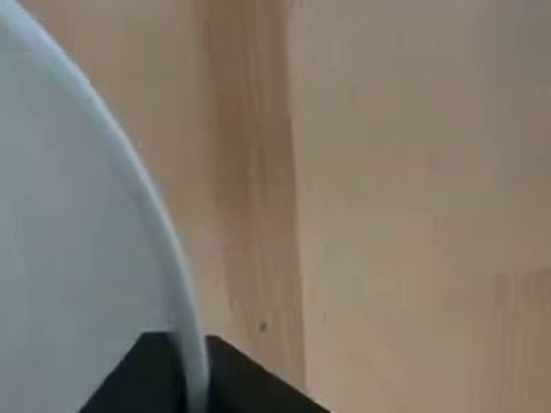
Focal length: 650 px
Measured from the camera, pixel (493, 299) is 17.7 centimeters away.
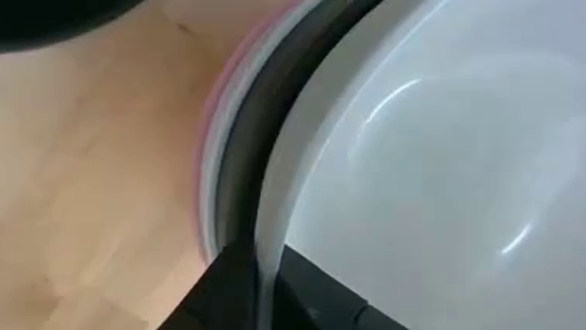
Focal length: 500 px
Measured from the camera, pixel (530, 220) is 15.0 centimeters away.
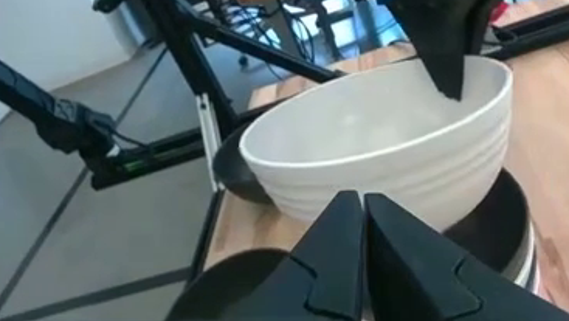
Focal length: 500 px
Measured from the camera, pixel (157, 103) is 360.3 centimeters away.
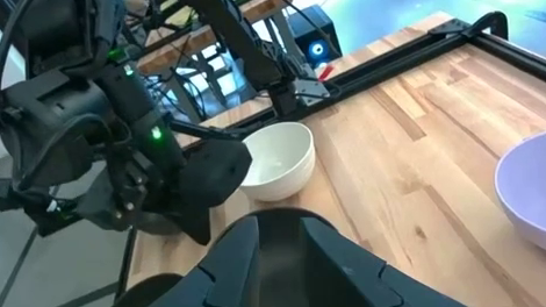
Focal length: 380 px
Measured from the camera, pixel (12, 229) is 303.9 centimeters away.
